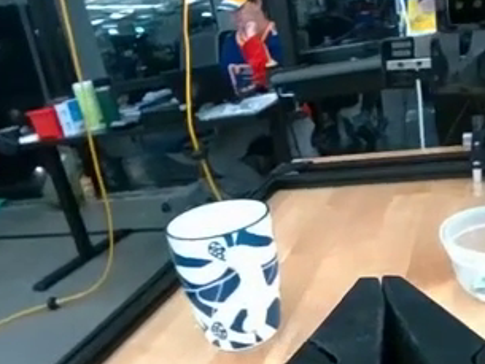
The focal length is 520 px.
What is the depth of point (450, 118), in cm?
104.2
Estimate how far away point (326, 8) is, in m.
3.148
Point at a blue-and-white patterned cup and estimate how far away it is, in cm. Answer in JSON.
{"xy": [223, 247], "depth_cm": 38.4}
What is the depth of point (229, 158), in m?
3.095
